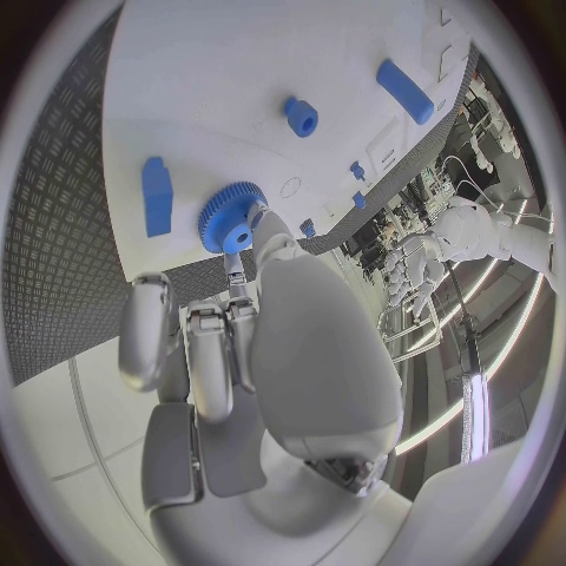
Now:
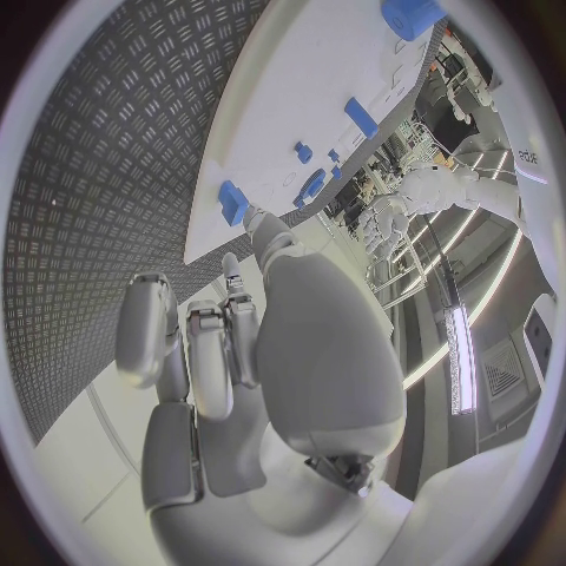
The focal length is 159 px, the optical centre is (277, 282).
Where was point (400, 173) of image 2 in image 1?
[425, 217]
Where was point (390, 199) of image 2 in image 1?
[424, 240]
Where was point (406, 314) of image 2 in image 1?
[415, 370]
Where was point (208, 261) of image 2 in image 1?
[174, 281]
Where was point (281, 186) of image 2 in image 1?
[278, 196]
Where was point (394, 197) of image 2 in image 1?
[428, 238]
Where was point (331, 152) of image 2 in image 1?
[355, 166]
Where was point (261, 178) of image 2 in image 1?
[235, 169]
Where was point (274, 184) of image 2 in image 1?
[264, 188]
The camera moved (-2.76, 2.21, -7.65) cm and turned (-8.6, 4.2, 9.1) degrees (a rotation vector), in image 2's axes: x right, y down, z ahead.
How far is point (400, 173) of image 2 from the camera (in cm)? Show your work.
Match in image 1: (425, 217)
Lens distortion: too large to triangulate
Depth ~ 61.8 cm
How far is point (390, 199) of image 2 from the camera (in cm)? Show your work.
Match in image 1: (424, 240)
Lens distortion: too large to triangulate
Depth ~ 29.7 cm
